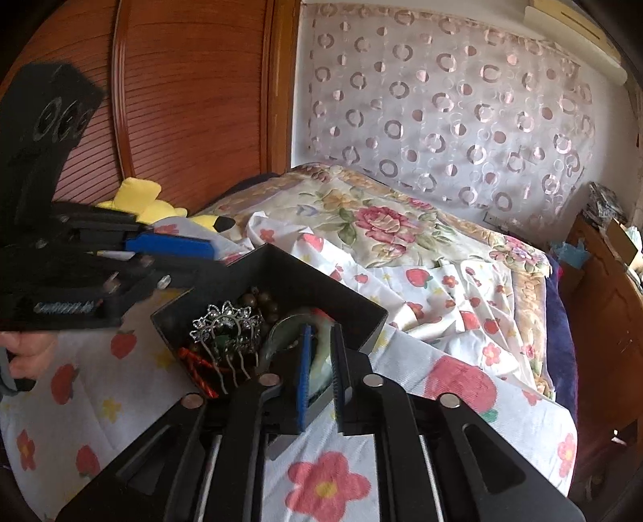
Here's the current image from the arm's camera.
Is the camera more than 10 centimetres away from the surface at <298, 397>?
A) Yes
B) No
B)
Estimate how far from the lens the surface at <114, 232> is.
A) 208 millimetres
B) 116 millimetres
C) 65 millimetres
B)
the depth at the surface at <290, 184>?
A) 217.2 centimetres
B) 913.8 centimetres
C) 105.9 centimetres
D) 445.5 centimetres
C)
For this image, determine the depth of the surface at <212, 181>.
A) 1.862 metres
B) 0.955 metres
B)
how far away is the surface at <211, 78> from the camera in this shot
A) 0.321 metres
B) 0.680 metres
B)
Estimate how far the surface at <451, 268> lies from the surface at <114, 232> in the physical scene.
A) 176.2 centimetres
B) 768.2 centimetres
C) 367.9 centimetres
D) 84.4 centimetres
D)
